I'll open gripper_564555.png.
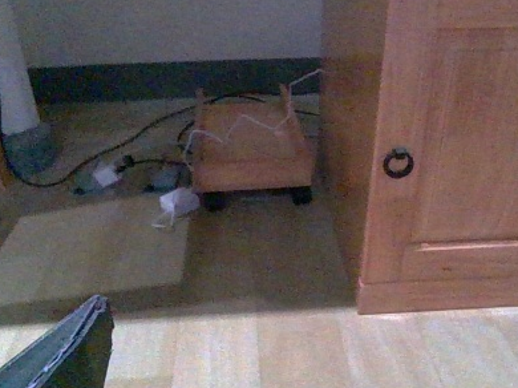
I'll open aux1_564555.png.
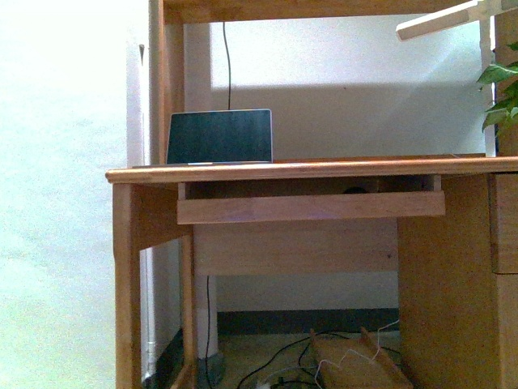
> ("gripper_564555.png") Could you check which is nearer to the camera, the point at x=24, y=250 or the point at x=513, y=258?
The point at x=513, y=258.
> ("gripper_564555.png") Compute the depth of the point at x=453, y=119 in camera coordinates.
69.2 centimetres.
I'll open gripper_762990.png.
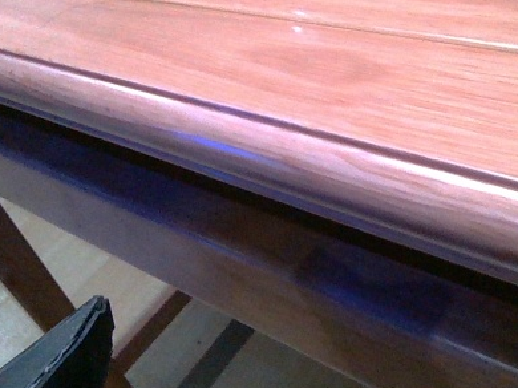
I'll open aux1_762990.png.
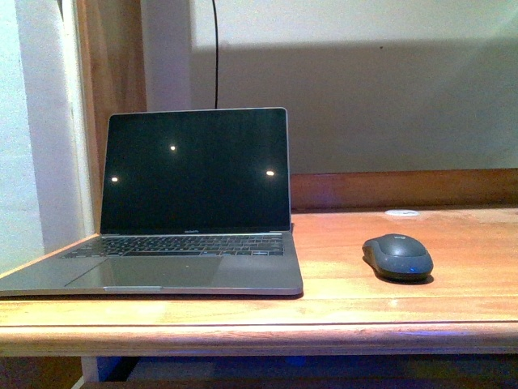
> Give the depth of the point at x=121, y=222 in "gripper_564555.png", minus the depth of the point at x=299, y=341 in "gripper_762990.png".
97.0 centimetres.
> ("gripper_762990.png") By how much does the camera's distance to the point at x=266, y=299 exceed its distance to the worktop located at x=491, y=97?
4.8 centimetres.
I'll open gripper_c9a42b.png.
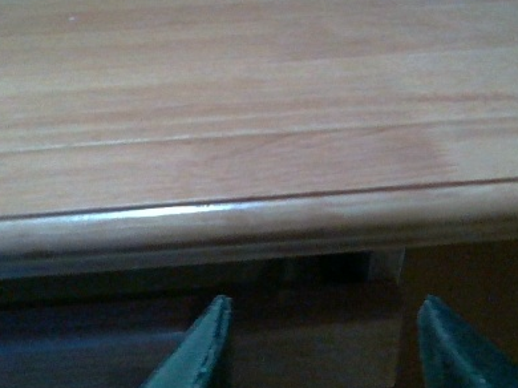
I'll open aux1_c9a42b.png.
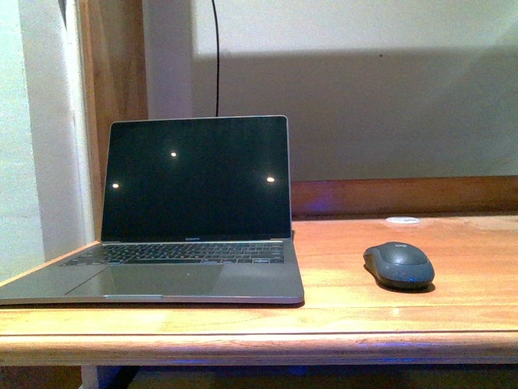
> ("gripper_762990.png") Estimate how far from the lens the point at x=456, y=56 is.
12.1 centimetres.
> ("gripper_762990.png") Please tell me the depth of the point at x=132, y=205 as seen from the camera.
17.3 centimetres.
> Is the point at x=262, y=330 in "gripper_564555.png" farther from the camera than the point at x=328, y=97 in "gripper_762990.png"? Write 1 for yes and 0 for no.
1
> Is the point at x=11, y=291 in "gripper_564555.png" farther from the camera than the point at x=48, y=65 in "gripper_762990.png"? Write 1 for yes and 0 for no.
1
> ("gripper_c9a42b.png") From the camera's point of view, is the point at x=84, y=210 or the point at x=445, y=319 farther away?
The point at x=84, y=210.
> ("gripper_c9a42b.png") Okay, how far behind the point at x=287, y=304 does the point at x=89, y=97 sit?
3.7 centimetres.
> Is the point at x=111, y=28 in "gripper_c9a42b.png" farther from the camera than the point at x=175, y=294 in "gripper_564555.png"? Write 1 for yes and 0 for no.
0
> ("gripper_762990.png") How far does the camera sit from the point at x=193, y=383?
104.1 centimetres.
